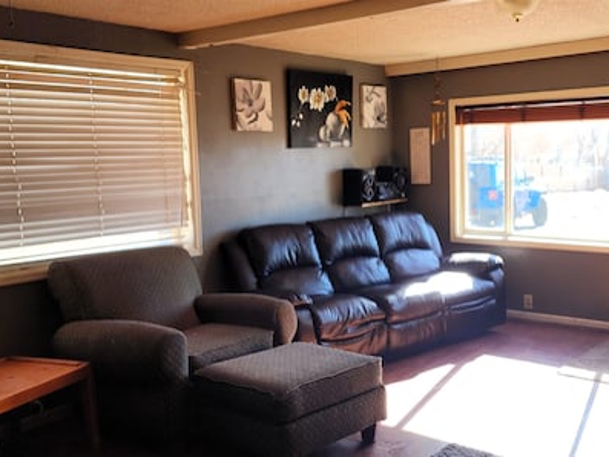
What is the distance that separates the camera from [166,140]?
177 inches

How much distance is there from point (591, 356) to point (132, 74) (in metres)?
3.26

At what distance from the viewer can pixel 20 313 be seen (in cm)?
378

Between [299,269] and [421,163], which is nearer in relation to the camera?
[299,269]

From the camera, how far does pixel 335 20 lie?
3.67m

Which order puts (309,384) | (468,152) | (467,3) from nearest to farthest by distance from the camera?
(309,384), (467,3), (468,152)

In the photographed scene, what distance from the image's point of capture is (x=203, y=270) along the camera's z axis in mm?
4691

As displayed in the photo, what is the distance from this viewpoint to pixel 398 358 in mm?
4730

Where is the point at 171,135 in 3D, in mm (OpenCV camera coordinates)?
(-805, -562, 4521)

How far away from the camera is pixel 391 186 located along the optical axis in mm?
5960

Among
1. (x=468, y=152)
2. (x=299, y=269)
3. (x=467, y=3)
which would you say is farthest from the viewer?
(x=468, y=152)

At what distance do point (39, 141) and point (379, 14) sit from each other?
183 centimetres

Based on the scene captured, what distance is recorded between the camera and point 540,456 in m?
3.13

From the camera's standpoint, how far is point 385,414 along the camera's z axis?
338cm

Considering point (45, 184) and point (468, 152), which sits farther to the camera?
point (468, 152)

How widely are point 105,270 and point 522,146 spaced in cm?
334

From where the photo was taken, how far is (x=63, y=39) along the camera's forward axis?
12.8 feet

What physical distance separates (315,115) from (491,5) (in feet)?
6.25

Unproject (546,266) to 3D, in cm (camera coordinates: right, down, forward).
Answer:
(183, 28, 548)

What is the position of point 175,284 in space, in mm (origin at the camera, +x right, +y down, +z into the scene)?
(-708, 309, 4120)

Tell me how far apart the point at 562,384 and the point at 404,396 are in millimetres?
906

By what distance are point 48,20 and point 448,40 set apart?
8.13ft

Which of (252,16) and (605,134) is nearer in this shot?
(252,16)
